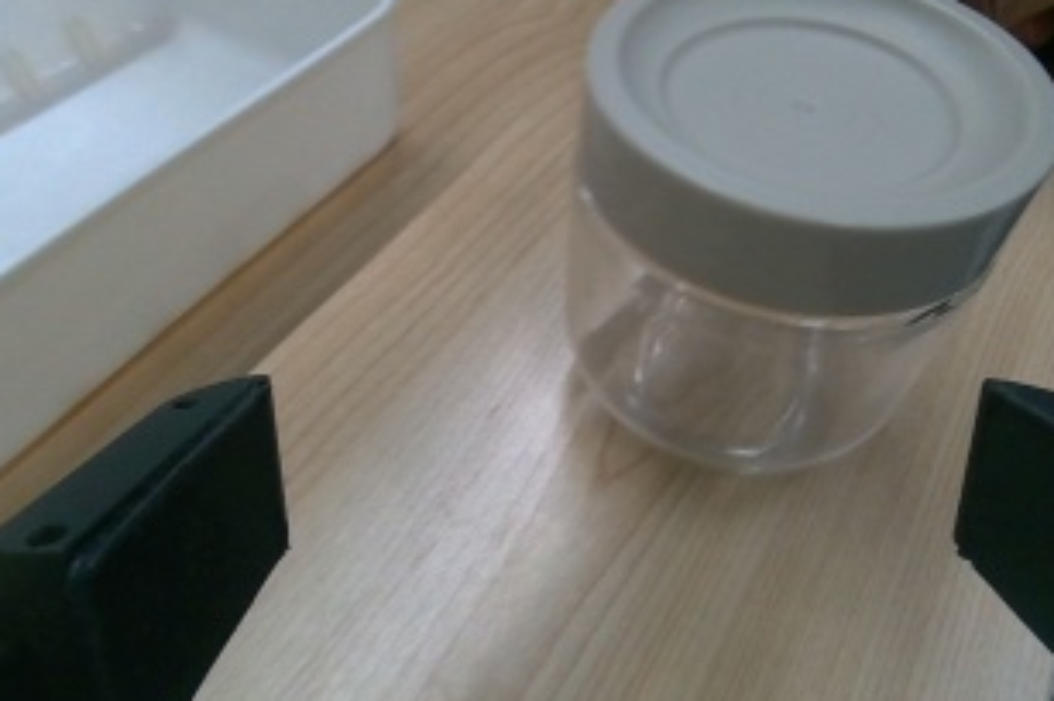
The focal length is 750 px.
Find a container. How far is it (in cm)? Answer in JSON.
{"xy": [108, 104], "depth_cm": 26.1}
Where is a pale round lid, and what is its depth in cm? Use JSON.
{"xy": [822, 132], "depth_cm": 12.8}
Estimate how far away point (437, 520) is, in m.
0.17
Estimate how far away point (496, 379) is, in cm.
19.4
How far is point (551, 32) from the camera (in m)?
0.30
